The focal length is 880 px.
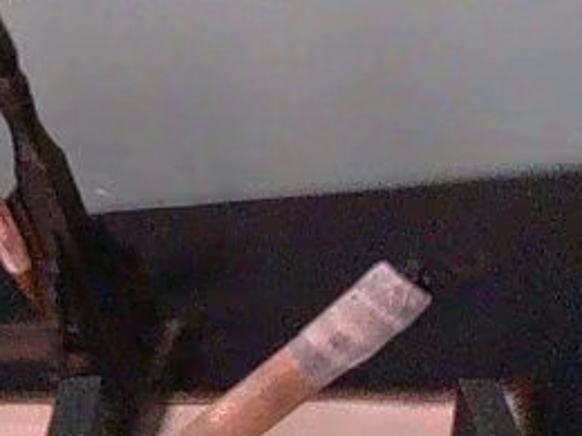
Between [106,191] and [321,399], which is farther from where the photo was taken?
[106,191]

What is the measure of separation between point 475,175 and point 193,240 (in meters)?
0.154

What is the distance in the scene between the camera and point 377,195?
1.560 ft

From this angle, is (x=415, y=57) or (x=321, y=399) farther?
(x=415, y=57)

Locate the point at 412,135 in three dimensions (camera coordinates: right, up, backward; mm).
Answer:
(63, 44, -464)

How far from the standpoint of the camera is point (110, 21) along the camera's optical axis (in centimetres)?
45.8

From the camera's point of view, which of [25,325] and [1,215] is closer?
[1,215]

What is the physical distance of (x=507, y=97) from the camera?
44.2 centimetres

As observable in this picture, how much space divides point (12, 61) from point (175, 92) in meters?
0.204

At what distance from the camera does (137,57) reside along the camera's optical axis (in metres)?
0.468

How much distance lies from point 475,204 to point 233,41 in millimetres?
148

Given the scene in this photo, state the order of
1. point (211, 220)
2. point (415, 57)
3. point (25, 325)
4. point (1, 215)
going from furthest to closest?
1. point (211, 220)
2. point (415, 57)
3. point (25, 325)
4. point (1, 215)

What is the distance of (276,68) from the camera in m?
0.456

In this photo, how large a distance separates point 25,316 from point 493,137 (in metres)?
0.248

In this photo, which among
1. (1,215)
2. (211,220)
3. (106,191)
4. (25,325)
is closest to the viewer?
(1,215)

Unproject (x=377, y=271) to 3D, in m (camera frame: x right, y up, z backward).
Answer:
(0.020, -0.012, -0.209)

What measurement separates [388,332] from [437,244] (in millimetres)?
226

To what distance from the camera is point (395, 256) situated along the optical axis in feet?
1.398

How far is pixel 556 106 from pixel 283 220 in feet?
0.496

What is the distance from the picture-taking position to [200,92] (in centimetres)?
47.4

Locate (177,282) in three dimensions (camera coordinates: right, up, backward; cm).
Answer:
(-5.8, -3.2, -45.4)

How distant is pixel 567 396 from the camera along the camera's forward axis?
336mm

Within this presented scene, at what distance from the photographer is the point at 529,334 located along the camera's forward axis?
0.365m
